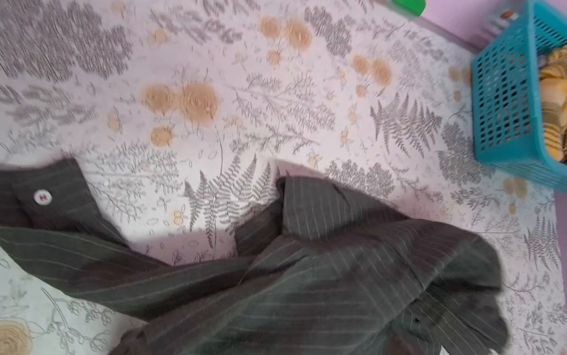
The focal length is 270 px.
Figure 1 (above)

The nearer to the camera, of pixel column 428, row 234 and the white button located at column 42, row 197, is the white button located at column 42, row 197.
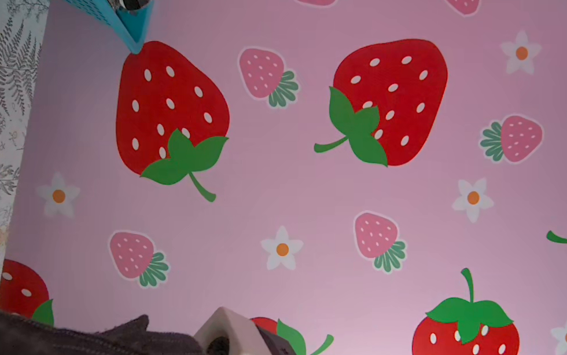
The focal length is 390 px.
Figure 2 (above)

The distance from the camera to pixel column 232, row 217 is 577 mm.
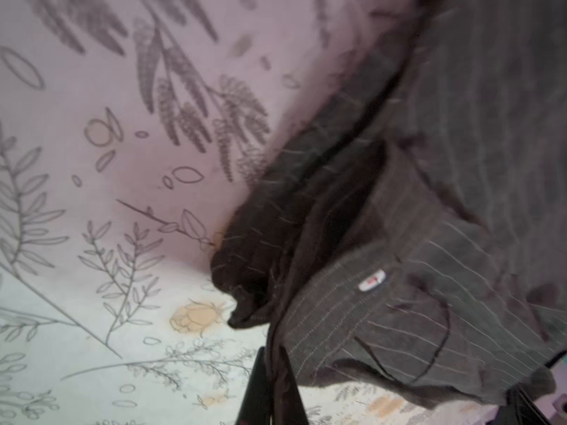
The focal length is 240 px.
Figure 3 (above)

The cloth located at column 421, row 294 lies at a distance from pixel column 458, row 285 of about 23 mm.
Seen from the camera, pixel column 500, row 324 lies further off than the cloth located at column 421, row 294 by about 33 mm.
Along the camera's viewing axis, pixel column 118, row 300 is 82 mm out.
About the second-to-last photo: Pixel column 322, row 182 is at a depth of 593 mm.
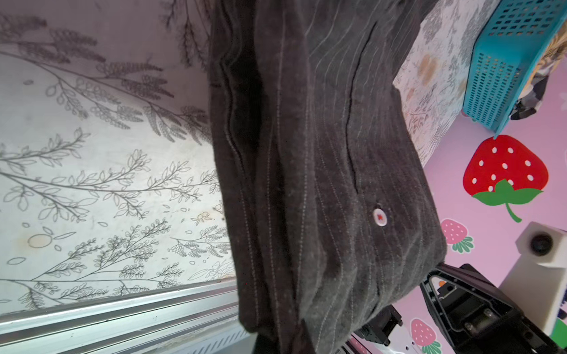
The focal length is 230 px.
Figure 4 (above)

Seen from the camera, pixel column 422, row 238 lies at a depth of 170 mm.
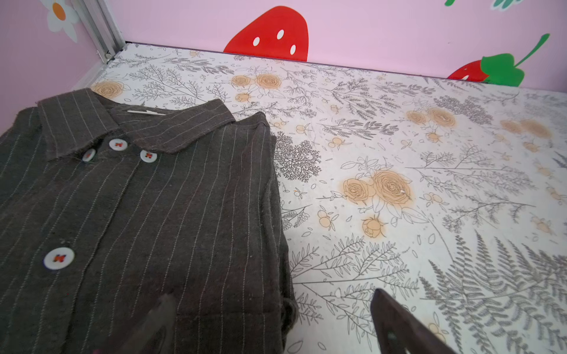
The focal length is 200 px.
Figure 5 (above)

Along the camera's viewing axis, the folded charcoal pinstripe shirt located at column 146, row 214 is 132 mm out.
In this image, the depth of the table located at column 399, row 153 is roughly 235 mm.
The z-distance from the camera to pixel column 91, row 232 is 119 mm.
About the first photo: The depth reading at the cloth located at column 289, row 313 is 251 mm.
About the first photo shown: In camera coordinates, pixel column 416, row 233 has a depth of 320 mm.
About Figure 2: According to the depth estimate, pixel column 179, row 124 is 574 mm from the camera.
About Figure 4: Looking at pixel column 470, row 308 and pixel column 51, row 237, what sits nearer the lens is pixel column 51, row 237.
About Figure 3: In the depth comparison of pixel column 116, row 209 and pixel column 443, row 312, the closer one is pixel column 116, row 209.
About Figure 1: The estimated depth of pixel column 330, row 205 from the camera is 331 mm.
